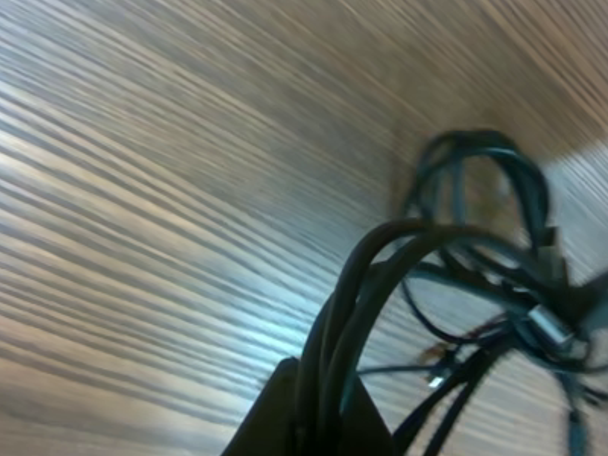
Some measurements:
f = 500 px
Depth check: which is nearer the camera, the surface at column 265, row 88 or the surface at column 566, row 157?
surface at column 265, row 88
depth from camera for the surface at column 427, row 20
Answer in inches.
7.1
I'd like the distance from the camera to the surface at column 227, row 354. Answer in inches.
9.8
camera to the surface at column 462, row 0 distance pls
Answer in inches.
7.1
